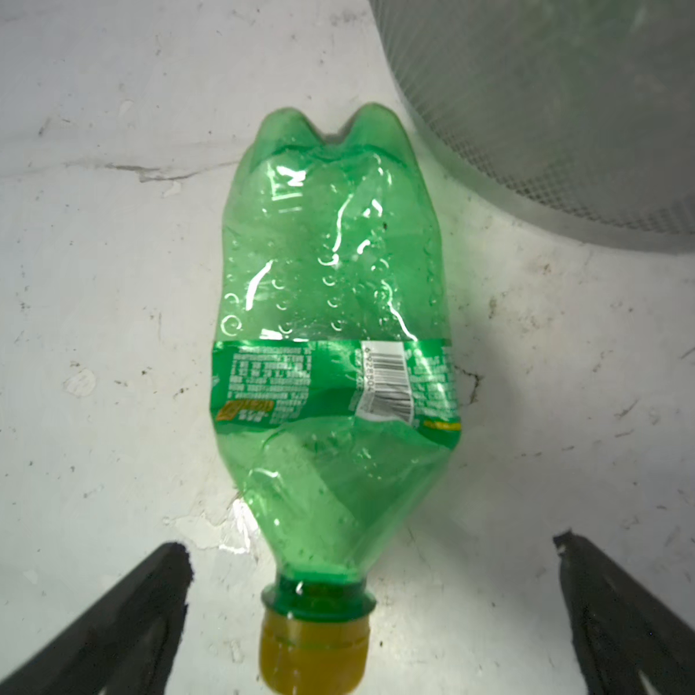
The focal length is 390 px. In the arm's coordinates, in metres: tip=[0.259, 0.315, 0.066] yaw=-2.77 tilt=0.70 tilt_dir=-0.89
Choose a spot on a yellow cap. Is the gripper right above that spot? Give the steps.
Yellow cap: pixel (311, 655)
Where the gripper would land: (372, 546)
Error right in the image ~ -0.014 m
Error up in the image ~ -0.022 m
Image right, in the arm's axes = (cos(yaw), sin(yaw)) = (cos(-2.77), sin(-2.77)) = (-0.932, -0.363)
Image up, in the arm's axes = (-sin(yaw), cos(yaw)) = (0.363, -0.932)
Move = error right * image right + error up * image up = -0.014 * (-0.932, -0.363) + (-0.022) * (0.363, -0.932) = (0.005, 0.026) m
New position = tip + move = (0.259, 0.315) + (0.005, 0.026) = (0.264, 0.341) m
Length of the move = sqrt(0.005**2 + 0.026**2) = 0.026 m
Lined up (within 0.02 m)? 0.026 >= 0.02, so no
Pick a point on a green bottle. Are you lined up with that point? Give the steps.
Green bottle: pixel (335, 392)
Where the gripper would land: (372, 546)
Error right in the image ~ -0.014 m
Error up in the image ~ 0.039 m
Image right, in the arm's axes = (cos(yaw), sin(yaw)) = (cos(-2.77), sin(-2.77)) = (-0.932, -0.363)
Image up, in the arm's axes = (-sin(yaw), cos(yaw)) = (0.363, -0.932)
Move = error right * image right + error up * image up = -0.014 * (-0.932, -0.363) + 0.039 * (0.363, -0.932) = (0.027, -0.031) m
New position = tip + move = (0.259, 0.315) + (0.027, -0.031) = (0.286, 0.284) m
Length of the move = sqrt(0.027**2 + (-0.031)**2) = 0.041 m
Lined up (within 0.02 m)? 0.041 >= 0.02, so no
